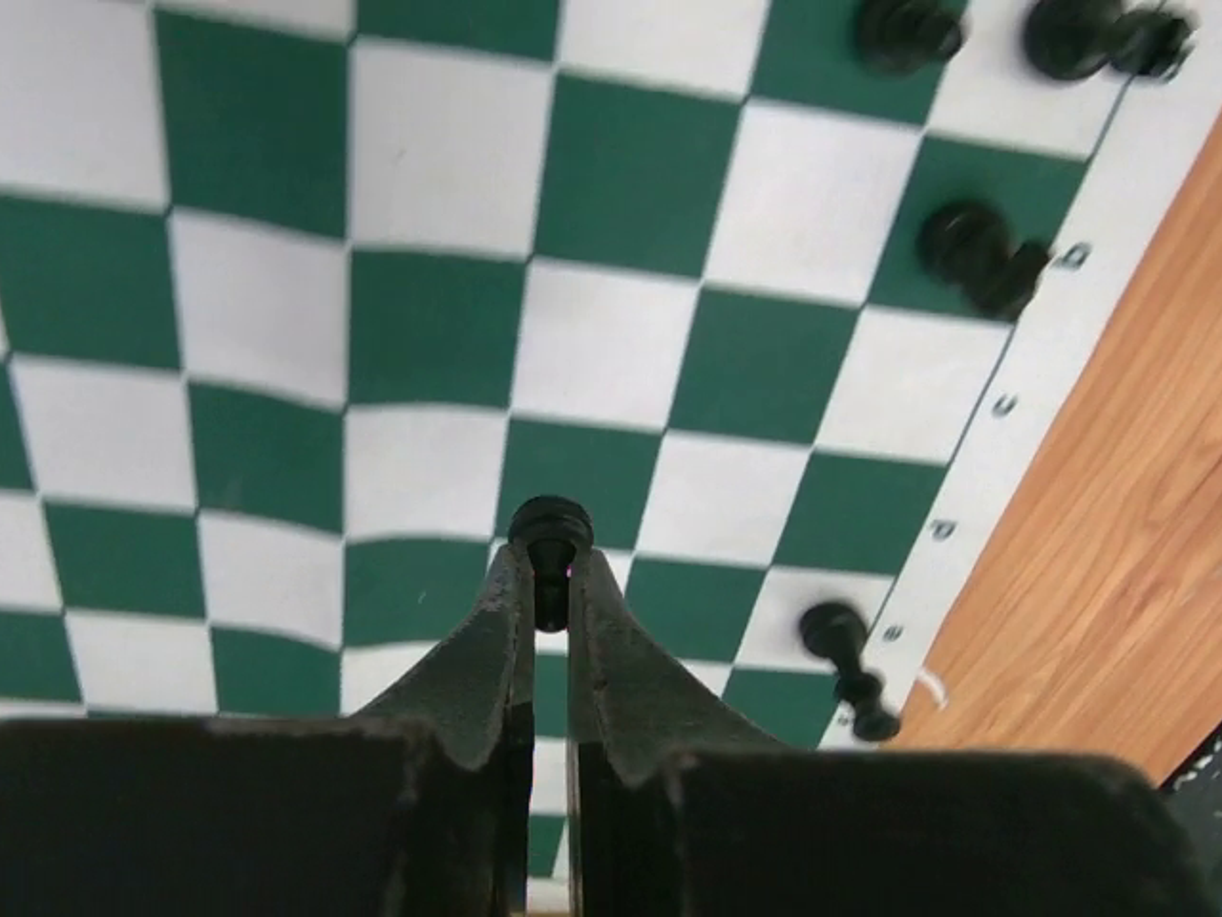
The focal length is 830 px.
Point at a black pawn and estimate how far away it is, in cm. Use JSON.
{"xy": [972, 256], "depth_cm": 16.2}
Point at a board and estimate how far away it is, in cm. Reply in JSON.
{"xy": [241, 281], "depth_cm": 17.1}
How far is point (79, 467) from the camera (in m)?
0.193
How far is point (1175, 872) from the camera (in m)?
0.031
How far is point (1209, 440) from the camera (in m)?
0.207
